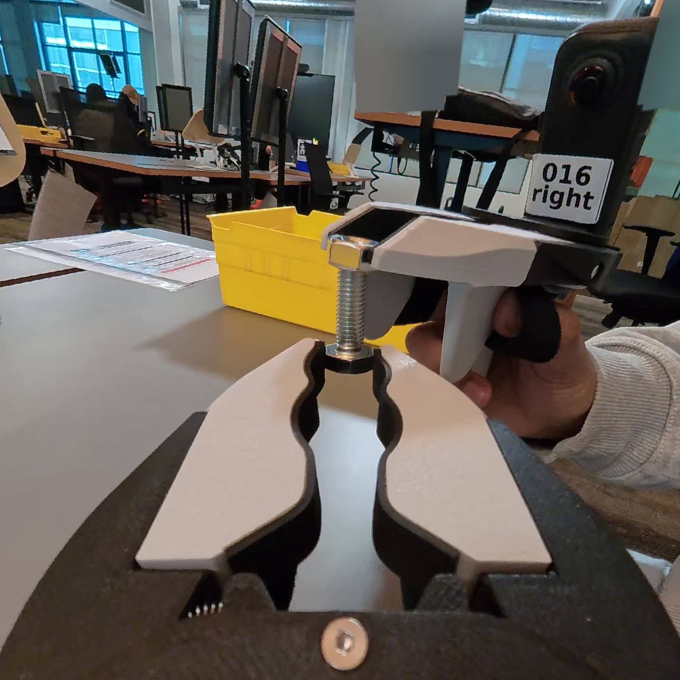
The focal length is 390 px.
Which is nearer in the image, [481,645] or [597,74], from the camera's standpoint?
[481,645]

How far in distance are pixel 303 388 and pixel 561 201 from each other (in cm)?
18.5

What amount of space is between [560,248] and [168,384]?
0.295 metres

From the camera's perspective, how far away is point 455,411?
3.67 inches

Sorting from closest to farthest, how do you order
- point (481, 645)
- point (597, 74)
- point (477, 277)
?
point (481, 645), point (477, 277), point (597, 74)

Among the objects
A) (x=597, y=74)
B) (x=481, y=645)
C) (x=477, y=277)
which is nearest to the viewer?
(x=481, y=645)

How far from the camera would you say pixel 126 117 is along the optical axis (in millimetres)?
3552

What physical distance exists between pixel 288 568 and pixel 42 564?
0.567 ft

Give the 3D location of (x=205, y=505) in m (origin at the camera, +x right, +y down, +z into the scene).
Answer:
(-0.025, 0.031, 0.070)

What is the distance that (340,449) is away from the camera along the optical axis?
0.893 ft

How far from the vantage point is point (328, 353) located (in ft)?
0.438

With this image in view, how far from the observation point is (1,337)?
1.188 ft

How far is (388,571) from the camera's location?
189mm

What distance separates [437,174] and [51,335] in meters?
1.635

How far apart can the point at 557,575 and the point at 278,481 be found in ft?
0.165

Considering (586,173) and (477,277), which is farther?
(586,173)

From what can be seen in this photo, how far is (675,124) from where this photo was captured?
4872 mm

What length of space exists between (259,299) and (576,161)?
13.68 inches

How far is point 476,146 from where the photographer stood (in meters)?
1.583

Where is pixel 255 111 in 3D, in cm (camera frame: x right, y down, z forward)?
(-26.3, -71.1, 132.6)

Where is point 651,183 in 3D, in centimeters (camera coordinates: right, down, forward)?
(383.3, -189.2, 491.4)

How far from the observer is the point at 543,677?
0.042 m
